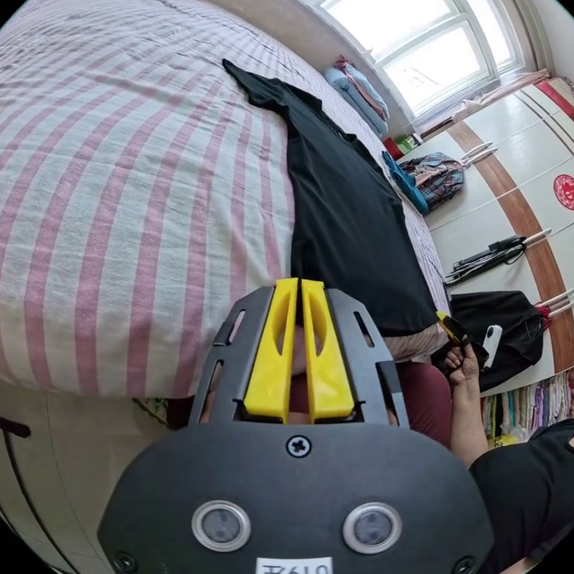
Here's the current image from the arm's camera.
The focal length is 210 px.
Q1. Depth-wise, how much farther is pixel column 447, row 126 than pixel column 418, row 312, in meters?
A1. 1.66 meters

Q2. I want to know how far pixel column 463, row 304 is from pixel column 287, row 272. (in meters)
A2. 2.28 meters

Q3. I'd like the distance from the camera to pixel column 463, row 304. (in meters)
A3. 1.71 meters

